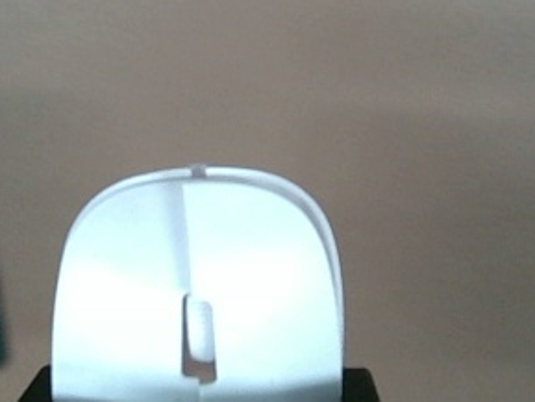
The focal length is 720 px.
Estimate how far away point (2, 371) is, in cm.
35.3
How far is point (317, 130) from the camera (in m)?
0.32
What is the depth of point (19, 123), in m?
0.32
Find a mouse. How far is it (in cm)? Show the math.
Location: (199, 378)
Edges: (52, 377), (341, 377)
Apparent span = 341 - 52 = 289 px
Real span: about 5.6 cm
Distance from the camera = focal length * real span / apparent span = 720 * 5.6 / 289 = 14.0 cm
